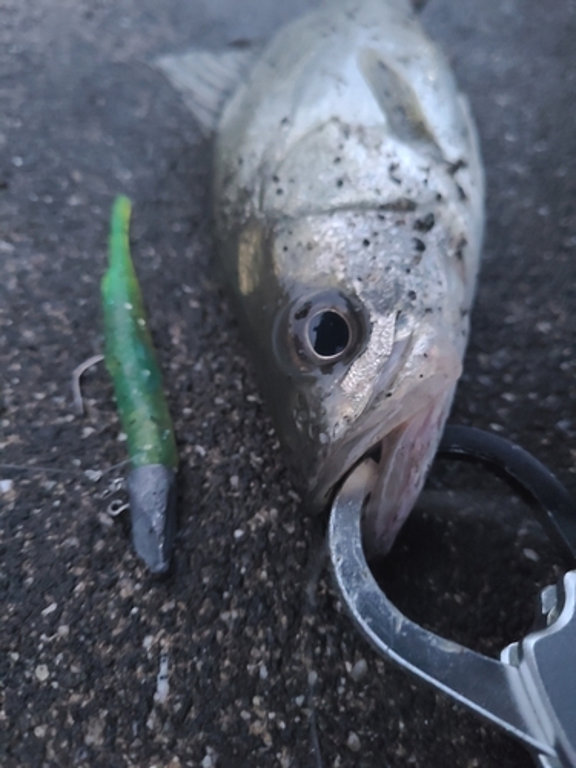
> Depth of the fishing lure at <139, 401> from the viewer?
Approximately 24.3 cm.
